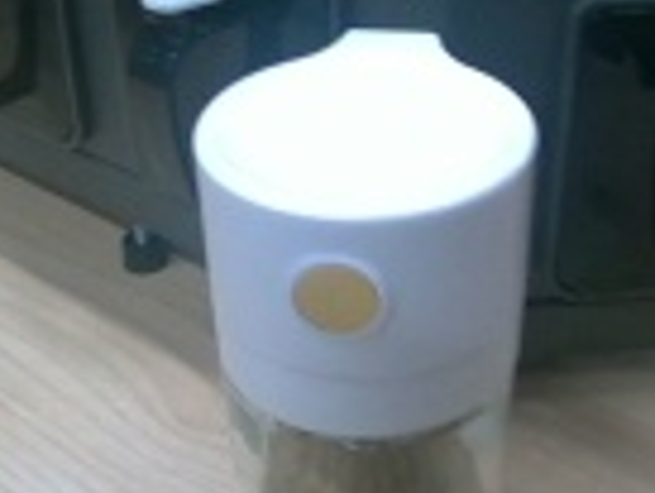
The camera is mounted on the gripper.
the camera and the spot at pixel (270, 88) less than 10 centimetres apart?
No
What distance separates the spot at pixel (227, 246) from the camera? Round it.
It's roughly 15 centimetres from the lens.
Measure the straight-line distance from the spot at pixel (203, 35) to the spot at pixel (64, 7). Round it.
Straight line: 8 centimetres.
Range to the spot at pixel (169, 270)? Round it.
Roughly 36 centimetres from the viewpoint.
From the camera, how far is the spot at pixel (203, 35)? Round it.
About 24 centimetres from the camera.
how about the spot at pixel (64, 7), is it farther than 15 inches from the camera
No
